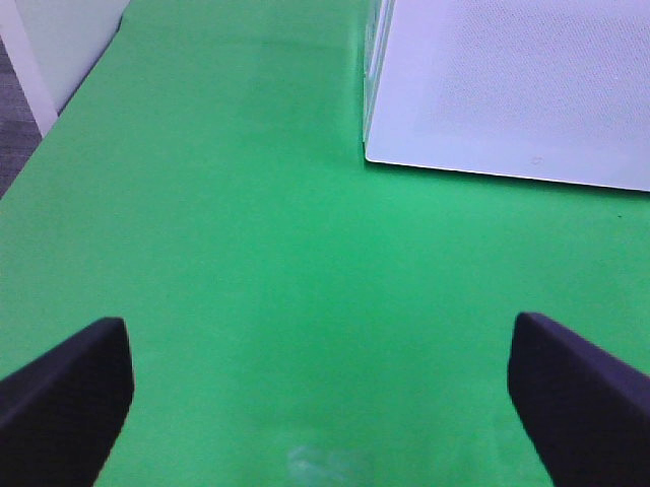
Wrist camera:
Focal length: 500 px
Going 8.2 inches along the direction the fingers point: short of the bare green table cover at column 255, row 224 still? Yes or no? yes
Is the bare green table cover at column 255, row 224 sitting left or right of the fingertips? Easy: left.
